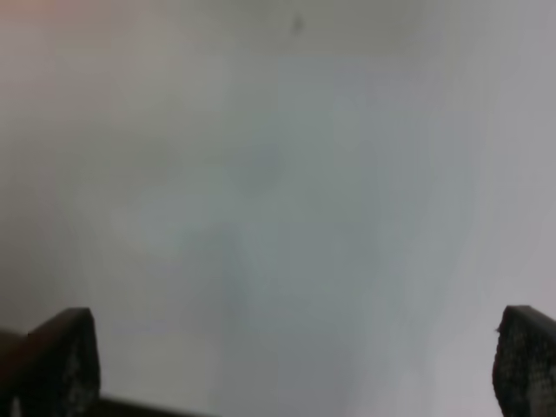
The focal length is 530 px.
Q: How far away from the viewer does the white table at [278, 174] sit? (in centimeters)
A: Approximately 34.5cm
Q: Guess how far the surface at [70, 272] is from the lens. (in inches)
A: Approximately 13.2in
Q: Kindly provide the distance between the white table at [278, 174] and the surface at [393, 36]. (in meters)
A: Approximately 0.120m
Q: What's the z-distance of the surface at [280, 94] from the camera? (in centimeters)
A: Approximately 35.0cm
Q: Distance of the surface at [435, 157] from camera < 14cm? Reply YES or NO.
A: NO
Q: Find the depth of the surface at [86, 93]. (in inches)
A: Approximately 13.8in
